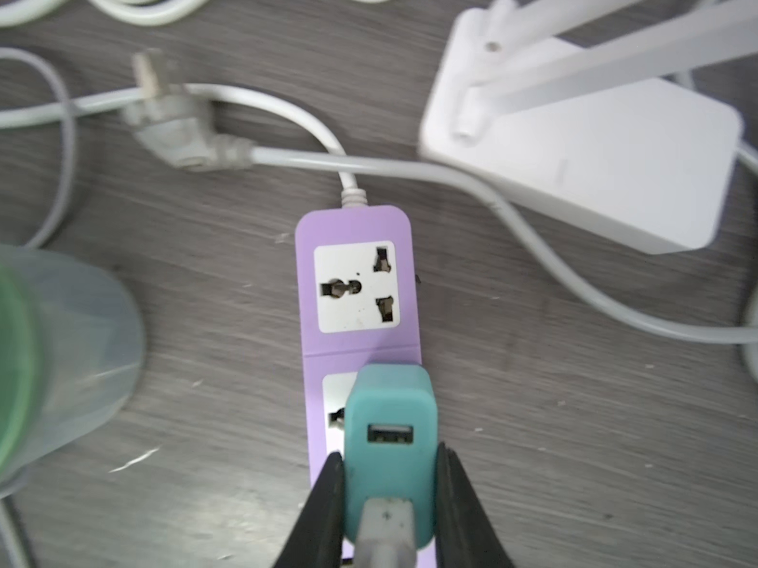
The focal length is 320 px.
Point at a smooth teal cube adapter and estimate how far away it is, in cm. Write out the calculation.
Location: (390, 405)
Endpoints: (343, 456), (436, 457)
Apparent size = √((436 − 343)² + (457 − 456)²) = 93 px
Real size ≈ 2.5 cm
Distance from the camera = focal length × real size / apparent size = 320 × 2.5 / 93 = 8.6 cm
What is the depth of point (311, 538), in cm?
6.2
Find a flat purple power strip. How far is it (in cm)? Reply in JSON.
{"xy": [359, 289], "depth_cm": 13.1}
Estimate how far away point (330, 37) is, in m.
0.17
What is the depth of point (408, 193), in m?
0.17
